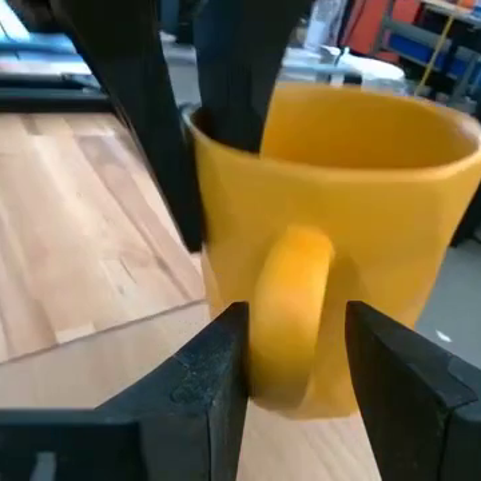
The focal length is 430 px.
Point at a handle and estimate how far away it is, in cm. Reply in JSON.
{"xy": [286, 306], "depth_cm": 9.1}
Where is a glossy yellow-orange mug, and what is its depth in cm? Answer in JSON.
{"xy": [334, 209], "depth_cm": 10.1}
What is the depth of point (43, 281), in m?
0.295
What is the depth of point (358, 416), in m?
0.221
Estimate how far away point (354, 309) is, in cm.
10.0
